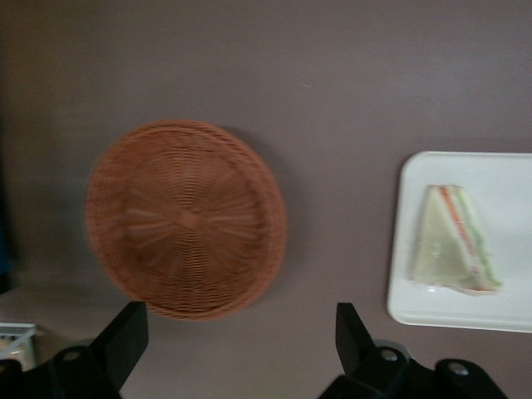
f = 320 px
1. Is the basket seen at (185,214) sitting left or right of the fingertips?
It's left for the basket seen at (185,214).
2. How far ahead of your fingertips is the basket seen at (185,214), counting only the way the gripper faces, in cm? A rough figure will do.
33 cm ahead.
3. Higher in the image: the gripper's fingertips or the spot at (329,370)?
In the image, the gripper's fingertips appear higher than the spot at (329,370).
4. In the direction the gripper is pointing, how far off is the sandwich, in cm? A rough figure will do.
Approx. 30 cm.
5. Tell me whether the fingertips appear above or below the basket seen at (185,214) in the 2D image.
The fingertips appear below the basket seen at (185,214) in the 2D image.
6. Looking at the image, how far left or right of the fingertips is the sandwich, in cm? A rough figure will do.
That's 28 cm right.
